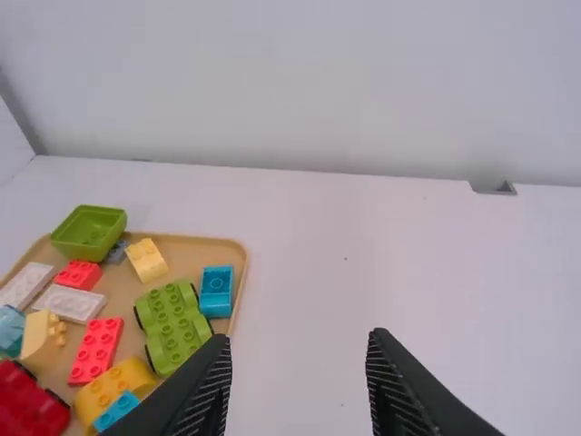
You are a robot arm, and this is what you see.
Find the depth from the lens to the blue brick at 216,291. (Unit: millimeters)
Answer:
369 mm
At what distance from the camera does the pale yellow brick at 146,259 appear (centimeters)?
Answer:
40.2 cm
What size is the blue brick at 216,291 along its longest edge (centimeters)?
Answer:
5.6 cm
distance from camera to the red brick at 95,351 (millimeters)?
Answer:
331 mm
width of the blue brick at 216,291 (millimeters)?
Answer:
33 mm
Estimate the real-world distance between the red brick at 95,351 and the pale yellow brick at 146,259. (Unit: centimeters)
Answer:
10.8 cm
